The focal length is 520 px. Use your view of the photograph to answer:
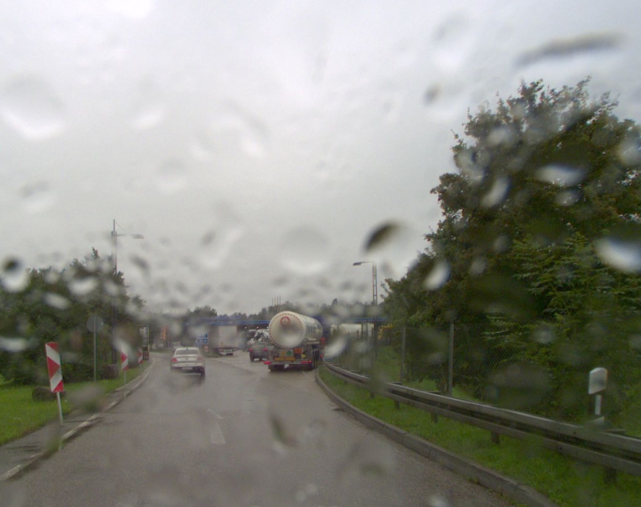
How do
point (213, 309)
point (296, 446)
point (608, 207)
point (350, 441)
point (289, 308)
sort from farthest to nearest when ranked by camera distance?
1. point (213, 309)
2. point (289, 308)
3. point (608, 207)
4. point (350, 441)
5. point (296, 446)

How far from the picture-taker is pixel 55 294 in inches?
842

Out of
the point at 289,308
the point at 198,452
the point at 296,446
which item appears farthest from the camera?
the point at 289,308

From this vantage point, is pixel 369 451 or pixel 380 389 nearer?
pixel 369 451

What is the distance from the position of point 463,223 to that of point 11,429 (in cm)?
1325

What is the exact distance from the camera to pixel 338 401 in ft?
43.8

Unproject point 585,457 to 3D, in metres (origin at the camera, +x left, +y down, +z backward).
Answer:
(-2.40, 1.88, -5.11)

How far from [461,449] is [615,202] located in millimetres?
10544

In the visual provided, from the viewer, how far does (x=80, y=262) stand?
156ft

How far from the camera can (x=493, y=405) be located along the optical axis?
7.31 meters

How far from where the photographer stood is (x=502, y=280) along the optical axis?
15.7 metres

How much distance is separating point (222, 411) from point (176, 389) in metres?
13.0

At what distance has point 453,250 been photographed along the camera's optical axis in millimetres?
17028

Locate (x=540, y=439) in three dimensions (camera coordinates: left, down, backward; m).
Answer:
(-2.13, 1.84, -5.40)

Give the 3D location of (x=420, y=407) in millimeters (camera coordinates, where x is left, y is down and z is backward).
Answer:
(-1621, 2531, -8779)

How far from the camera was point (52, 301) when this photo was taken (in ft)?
69.2

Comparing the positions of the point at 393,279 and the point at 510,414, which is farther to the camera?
the point at 393,279

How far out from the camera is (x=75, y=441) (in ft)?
25.1

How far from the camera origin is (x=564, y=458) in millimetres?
5155

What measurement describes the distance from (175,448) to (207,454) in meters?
0.75

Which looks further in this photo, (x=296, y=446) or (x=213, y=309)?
(x=213, y=309)

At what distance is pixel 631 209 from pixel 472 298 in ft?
16.5

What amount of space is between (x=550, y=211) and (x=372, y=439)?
9991 mm
